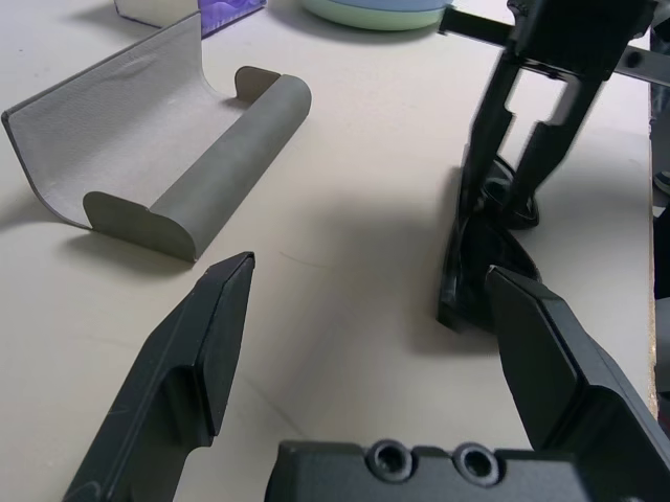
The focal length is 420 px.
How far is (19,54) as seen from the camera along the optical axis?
0.32 meters

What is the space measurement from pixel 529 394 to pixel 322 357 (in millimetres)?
94

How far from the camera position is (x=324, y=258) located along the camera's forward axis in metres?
0.21

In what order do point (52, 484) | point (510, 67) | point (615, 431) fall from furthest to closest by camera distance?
point (510, 67) > point (52, 484) > point (615, 431)

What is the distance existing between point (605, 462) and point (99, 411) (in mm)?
155

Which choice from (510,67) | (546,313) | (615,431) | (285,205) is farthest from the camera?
(285,205)

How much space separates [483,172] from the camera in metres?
0.23

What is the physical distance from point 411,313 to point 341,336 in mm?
37

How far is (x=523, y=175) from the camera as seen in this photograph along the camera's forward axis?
222 millimetres

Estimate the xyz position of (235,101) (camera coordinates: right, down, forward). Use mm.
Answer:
(-74, -111, 305)

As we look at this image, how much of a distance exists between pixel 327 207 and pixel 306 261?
0.04 metres

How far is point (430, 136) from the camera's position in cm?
30.9

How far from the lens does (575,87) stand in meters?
0.19

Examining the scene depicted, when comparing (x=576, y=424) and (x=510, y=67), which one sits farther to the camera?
(x=510, y=67)

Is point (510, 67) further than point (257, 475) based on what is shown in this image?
Yes

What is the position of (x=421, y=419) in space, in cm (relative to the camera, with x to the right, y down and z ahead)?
(3.4, 6.6, 16.2)

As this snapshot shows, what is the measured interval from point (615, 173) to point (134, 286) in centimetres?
33.0

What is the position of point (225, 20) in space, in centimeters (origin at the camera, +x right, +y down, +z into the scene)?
(-10.6, -22.4, 39.6)

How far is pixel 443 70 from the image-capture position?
39.5 cm

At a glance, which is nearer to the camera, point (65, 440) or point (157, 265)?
point (65, 440)

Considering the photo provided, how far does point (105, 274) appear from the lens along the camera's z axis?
0.19 meters

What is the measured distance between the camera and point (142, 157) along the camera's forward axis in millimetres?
245

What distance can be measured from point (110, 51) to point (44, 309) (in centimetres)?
25.9
